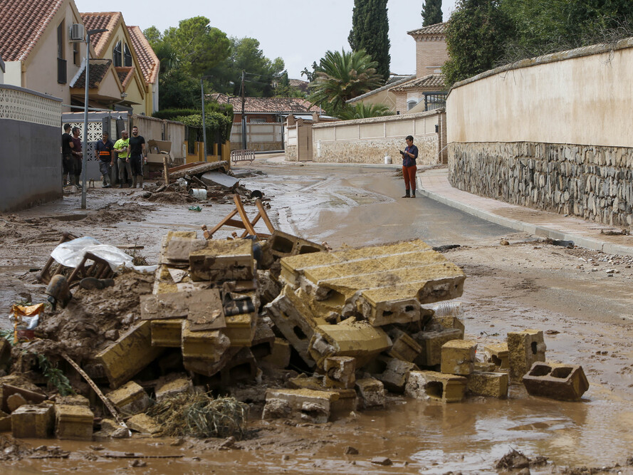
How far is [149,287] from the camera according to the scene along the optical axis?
19.2 feet

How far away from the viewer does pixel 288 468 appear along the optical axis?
393cm

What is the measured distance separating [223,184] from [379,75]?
4609 centimetres

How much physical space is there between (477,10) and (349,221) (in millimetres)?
26216

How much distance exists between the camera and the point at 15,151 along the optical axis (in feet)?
55.1

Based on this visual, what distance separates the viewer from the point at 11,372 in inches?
194

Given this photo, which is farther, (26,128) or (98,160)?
(98,160)

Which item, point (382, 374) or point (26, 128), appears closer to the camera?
point (382, 374)

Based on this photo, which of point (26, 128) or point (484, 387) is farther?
point (26, 128)

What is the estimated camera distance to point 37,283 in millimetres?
8577

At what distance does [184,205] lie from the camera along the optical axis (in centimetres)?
2026

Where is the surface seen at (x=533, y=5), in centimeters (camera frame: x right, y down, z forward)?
(850, -909, 3074)

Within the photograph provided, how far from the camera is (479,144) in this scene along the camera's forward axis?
921 inches

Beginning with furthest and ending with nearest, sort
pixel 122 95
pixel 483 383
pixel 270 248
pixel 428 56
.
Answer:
1. pixel 428 56
2. pixel 122 95
3. pixel 270 248
4. pixel 483 383

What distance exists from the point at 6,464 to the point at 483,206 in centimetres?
1593

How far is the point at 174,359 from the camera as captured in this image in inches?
202

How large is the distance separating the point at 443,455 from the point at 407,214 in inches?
524

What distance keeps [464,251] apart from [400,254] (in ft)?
18.3

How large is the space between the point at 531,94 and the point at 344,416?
49.3 ft

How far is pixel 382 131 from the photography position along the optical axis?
155 feet

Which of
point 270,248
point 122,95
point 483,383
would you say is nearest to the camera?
point 483,383

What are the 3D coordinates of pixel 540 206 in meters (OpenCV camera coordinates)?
(4.97, -0.69, 17.39)

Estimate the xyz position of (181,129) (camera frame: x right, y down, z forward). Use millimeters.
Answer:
(-6439, -5144, 37560)
